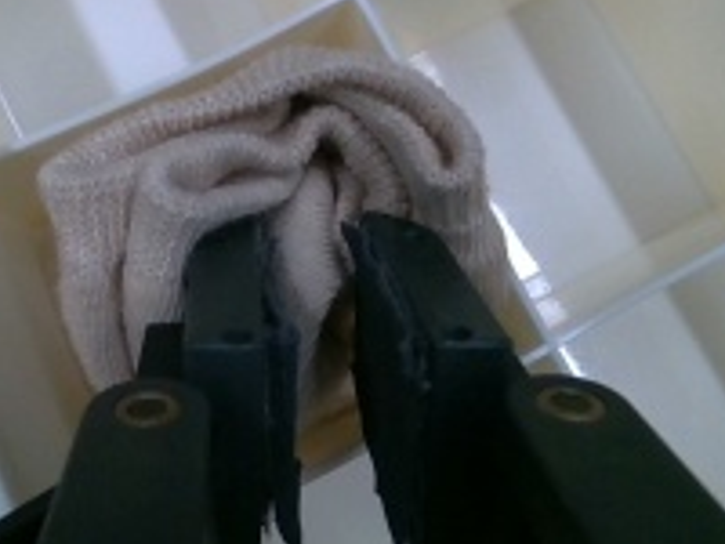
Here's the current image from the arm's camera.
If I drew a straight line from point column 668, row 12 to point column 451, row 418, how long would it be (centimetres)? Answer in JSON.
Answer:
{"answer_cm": 11.2}
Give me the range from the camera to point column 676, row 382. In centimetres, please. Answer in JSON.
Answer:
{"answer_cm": 16.5}
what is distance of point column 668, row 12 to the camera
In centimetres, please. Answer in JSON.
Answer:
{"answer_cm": 15.4}
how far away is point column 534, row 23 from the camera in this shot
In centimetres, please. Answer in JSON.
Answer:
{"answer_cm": 16.9}
